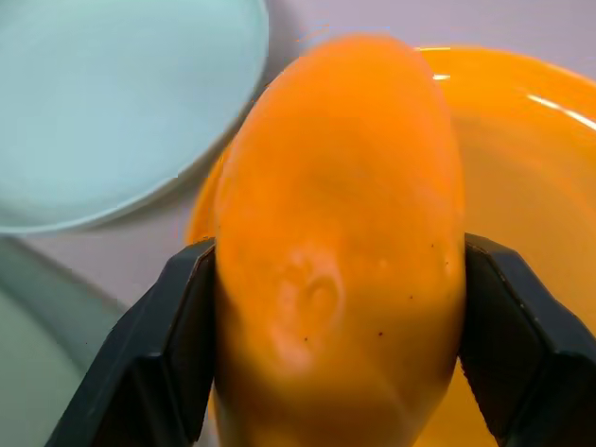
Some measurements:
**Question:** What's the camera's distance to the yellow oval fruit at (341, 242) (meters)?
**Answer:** About 0.067 metres.

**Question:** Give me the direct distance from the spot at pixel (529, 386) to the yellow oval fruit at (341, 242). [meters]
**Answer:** About 0.039 metres.

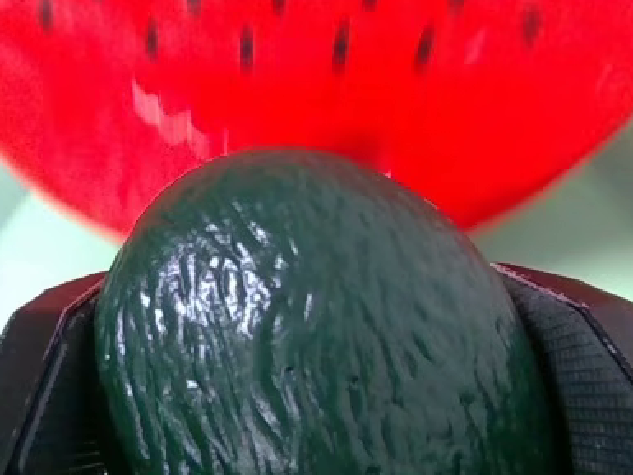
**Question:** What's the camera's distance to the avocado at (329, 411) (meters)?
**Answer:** About 0.062 metres.

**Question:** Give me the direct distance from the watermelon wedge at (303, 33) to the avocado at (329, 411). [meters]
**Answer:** About 0.078 metres.

